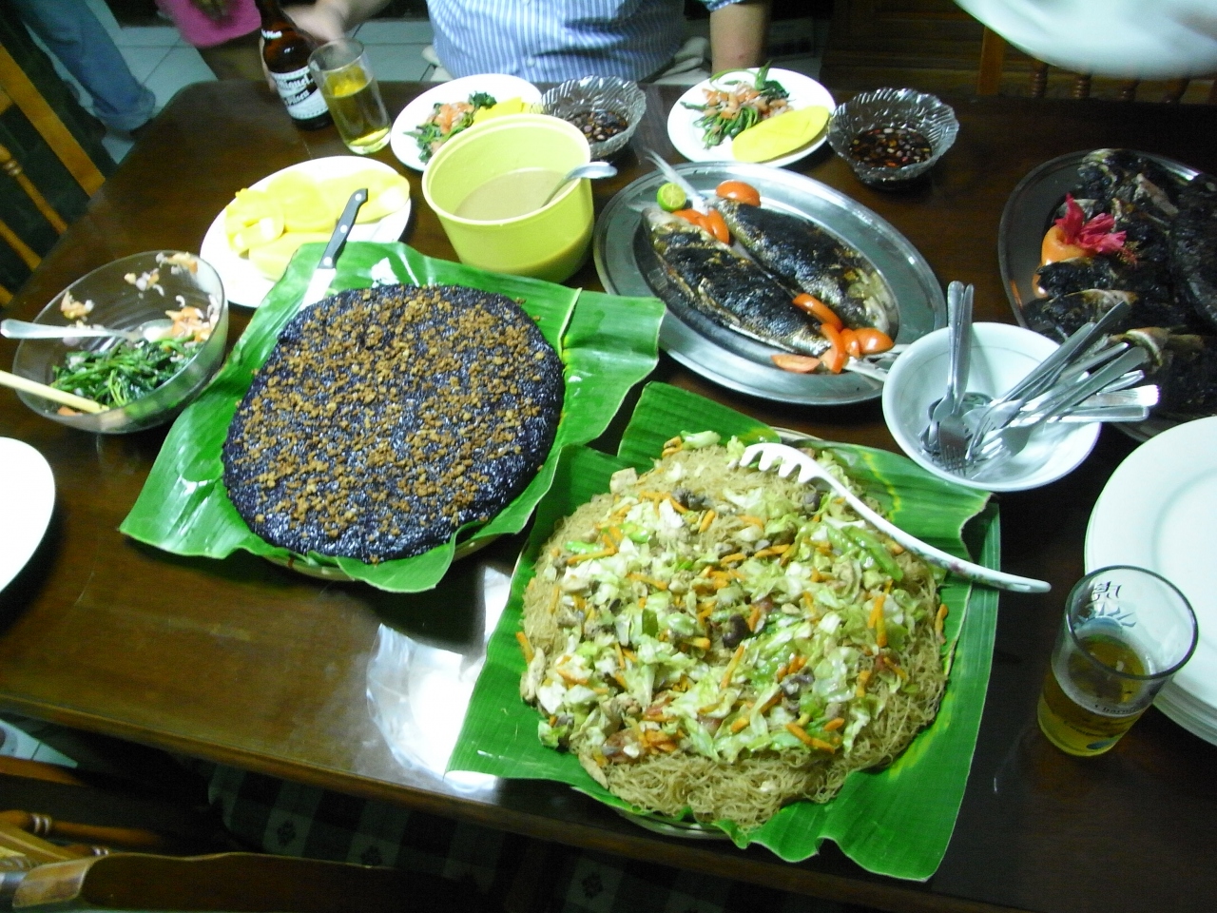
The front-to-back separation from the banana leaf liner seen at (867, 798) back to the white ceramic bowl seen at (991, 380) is 16 cm.
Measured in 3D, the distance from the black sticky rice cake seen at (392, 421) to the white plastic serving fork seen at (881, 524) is 43 cm.
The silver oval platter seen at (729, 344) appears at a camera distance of 92 cm.
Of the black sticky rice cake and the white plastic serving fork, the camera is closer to the white plastic serving fork.
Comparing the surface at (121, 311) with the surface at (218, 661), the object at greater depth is the surface at (121, 311).
